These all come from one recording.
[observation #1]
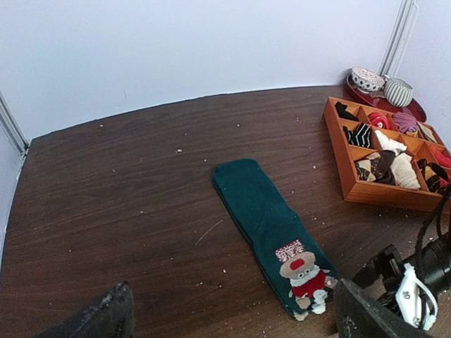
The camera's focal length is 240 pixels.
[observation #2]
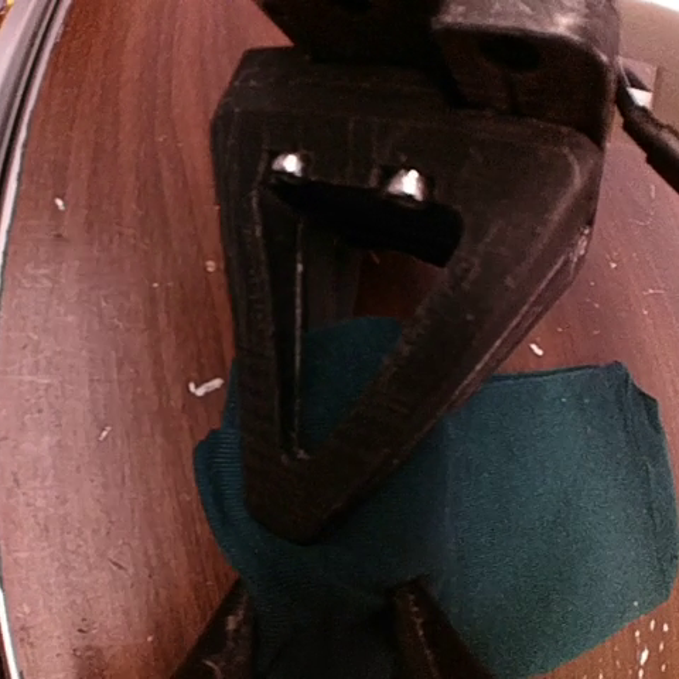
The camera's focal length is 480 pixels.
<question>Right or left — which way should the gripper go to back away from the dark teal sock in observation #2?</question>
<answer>left</answer>
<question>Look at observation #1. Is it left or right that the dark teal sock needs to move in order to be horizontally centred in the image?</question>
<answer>left</answer>
